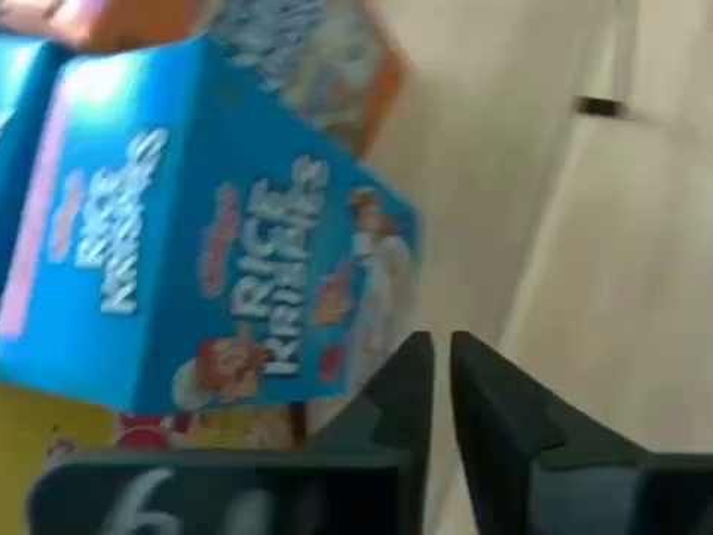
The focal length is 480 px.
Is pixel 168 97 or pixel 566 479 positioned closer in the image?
pixel 566 479

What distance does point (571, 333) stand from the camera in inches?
11.67

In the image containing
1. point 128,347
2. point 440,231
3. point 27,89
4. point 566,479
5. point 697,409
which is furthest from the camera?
point 697,409

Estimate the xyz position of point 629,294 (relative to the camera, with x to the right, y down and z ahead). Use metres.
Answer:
(0.170, 0.017, 0.285)

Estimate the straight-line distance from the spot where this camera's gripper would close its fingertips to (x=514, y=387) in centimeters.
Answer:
3.4

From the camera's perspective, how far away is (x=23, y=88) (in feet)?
0.388

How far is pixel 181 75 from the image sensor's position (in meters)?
0.097

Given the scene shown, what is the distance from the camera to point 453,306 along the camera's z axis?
7.25 inches

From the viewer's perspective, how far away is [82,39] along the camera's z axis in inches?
4.52

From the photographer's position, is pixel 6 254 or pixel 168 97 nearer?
pixel 168 97

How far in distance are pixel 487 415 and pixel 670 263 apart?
0.882 ft

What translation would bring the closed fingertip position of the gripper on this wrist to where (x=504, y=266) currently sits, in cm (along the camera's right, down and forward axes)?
(3.6, -2.0, 7.0)

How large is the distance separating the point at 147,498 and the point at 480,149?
182 millimetres

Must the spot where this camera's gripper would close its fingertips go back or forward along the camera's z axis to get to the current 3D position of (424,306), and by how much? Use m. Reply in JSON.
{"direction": "forward", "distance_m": 0.082}

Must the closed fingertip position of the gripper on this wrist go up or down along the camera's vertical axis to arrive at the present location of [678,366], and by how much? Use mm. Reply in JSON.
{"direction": "down", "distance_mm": 38}

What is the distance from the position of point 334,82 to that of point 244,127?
0.275 ft

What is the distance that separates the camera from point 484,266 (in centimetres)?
18.2

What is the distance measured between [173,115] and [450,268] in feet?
0.397

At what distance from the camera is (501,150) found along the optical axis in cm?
18.8

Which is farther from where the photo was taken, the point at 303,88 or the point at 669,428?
the point at 669,428

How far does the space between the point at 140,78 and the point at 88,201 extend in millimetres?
27

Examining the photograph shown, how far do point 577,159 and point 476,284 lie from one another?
0.189 meters

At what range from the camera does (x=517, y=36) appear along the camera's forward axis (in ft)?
0.641

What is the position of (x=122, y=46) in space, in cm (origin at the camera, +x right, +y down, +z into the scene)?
(-5.5, -5.2, 11.9)

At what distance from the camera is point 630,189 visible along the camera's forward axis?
11.69 inches

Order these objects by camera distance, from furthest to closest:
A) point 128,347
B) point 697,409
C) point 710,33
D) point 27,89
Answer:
point 710,33 → point 697,409 → point 27,89 → point 128,347

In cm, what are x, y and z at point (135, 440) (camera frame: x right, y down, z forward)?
(-5.6, 4.5, 12.8)
